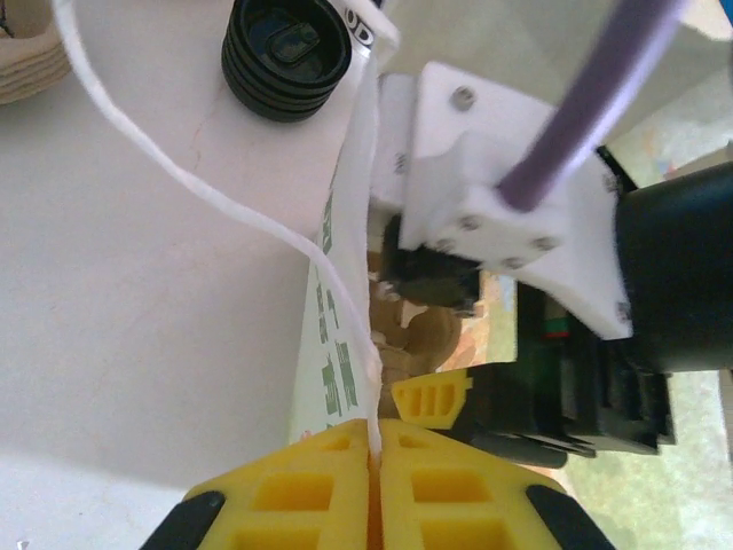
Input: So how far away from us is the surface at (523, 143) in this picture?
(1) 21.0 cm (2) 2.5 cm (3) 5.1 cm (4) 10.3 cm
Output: 4
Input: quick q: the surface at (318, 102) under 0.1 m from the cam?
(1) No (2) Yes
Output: 1
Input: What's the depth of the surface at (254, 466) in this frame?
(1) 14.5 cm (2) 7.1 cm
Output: 2
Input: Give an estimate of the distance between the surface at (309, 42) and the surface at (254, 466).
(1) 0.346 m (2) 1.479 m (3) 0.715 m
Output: 1
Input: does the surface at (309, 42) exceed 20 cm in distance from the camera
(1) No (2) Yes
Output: 2
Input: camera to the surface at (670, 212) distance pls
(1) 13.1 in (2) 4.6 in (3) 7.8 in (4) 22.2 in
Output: 2
